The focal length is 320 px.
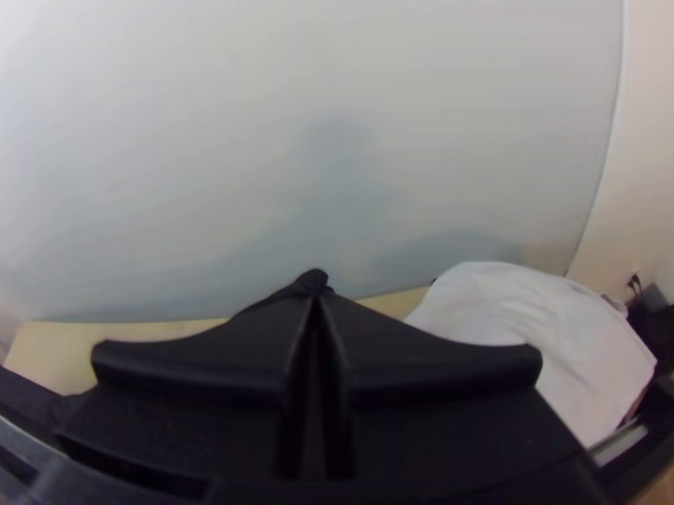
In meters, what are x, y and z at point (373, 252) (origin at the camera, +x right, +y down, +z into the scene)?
(0.060, 0.001, 0.534)

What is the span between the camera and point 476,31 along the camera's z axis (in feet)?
1.003

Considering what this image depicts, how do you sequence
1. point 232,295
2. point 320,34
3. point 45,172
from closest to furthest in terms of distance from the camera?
1. point 320,34
2. point 45,172
3. point 232,295

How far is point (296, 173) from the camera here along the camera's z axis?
418 millimetres

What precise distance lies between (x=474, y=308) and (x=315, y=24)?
1.123 feet

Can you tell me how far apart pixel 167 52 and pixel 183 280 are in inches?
14.99

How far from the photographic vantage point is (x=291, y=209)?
0.456 metres

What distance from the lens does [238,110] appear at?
347 millimetres

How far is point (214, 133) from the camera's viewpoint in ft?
1.184

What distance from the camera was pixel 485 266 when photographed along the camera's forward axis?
0.343 metres

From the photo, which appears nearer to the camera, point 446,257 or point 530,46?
point 530,46

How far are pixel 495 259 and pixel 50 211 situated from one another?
33.42 inches

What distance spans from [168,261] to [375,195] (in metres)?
0.357

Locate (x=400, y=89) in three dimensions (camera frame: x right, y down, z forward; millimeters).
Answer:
(81, -199, 355)

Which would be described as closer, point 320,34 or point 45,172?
point 320,34

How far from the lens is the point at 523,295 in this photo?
283 mm

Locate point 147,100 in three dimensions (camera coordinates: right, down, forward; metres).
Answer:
(-0.234, -0.182, 0.313)

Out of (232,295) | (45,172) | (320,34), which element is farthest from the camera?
(232,295)

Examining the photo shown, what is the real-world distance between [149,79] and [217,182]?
170 mm

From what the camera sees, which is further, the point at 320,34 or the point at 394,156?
the point at 394,156

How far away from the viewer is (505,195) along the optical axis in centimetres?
49.4

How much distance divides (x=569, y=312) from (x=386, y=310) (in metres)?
0.292

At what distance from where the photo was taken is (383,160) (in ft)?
1.382
